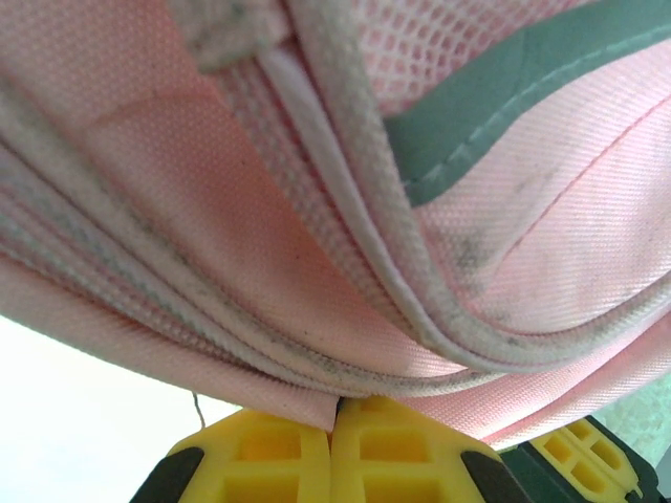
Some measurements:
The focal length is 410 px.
Q1. What's the range from the camera to pixel (446,263)? Measure in m.
A1. It's about 0.067 metres away.

Q2. Depth of pixel (375,191) from the viewer? Measure in m.
A2. 0.056 metres or so.

Q3. What's the depth to pixel (113,465)? Measure in m.
A3. Maybe 0.156 metres.

Q4. What depth would a depth sensor at the camera report for pixel (105,275)? Measure in m.
A4. Somewhere near 0.057 metres.

Q5. Less than 0.1 metres between the lens and pixel (366,235)? (yes/no)
A5. Yes

